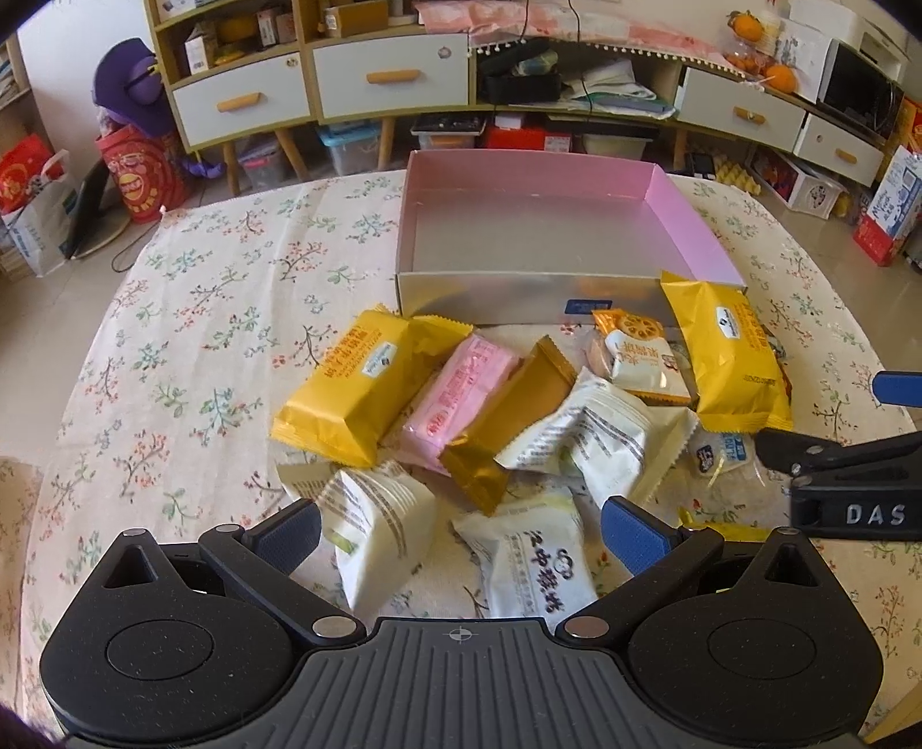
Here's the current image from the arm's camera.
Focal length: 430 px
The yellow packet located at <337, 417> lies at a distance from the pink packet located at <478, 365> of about 83 mm.
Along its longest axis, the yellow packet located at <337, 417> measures 92 mm.
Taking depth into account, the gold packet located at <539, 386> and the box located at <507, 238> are 169 mm apart.
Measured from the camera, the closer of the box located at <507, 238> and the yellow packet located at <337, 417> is the yellow packet.
